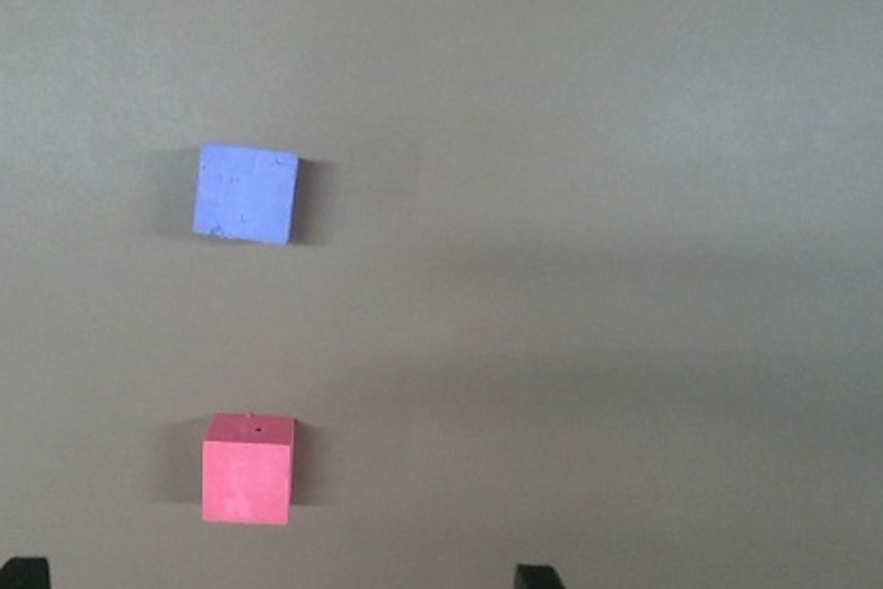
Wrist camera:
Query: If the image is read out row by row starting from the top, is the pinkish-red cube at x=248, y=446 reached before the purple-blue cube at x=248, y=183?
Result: no
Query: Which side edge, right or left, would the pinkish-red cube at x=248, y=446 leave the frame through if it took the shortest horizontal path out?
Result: left
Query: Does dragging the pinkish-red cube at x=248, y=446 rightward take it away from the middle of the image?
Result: no
